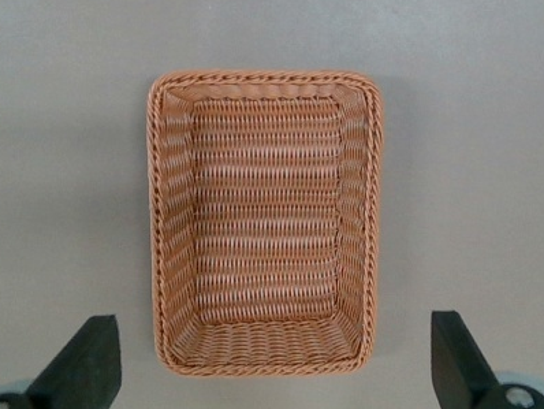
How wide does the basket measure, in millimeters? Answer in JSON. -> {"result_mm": 241}
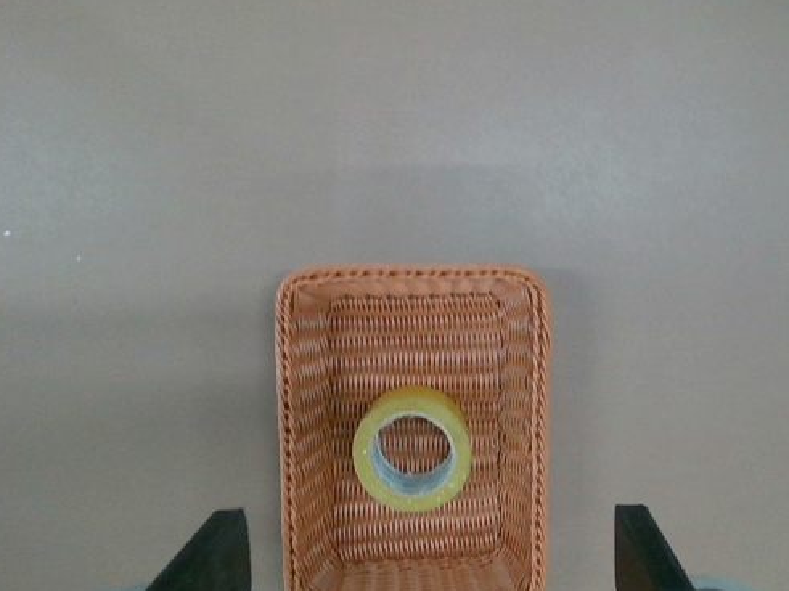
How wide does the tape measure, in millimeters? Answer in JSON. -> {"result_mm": 110}
